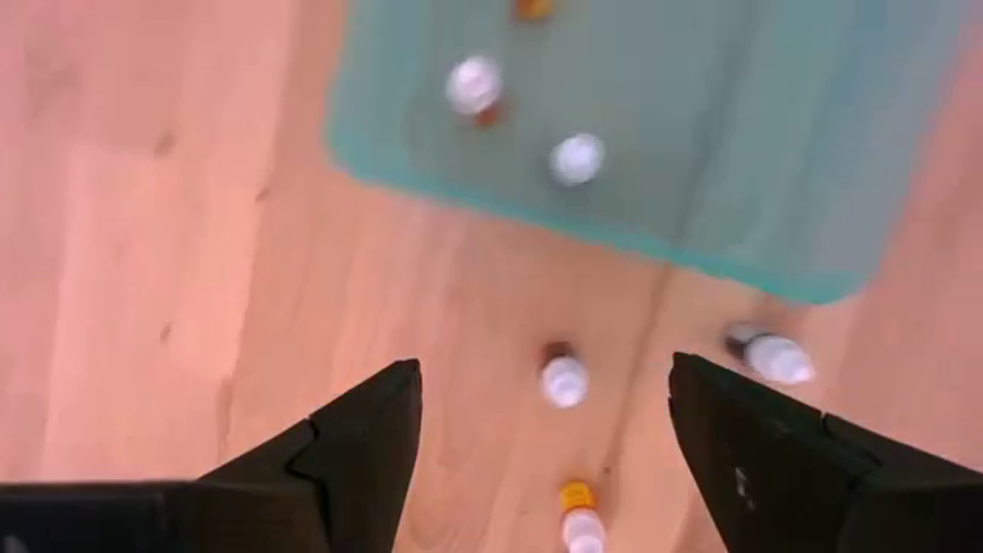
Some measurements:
Relative to the claw's center line in the wrist camera, how far up or down is the tiny bottle near (564, 378)? (Unit: cm) Roughly is fine. Format: JSON Use signs: + is up.
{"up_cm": -6}

Align with the tiny bottle near (564, 378): left or right? Format: JSON
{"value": "right"}

Report the distance the tiny bottle near (564, 378) lies ahead of the fingertips along the gripper's heading. (Unit: cm) Roughly is fine. Format: JSON
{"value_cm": 10}

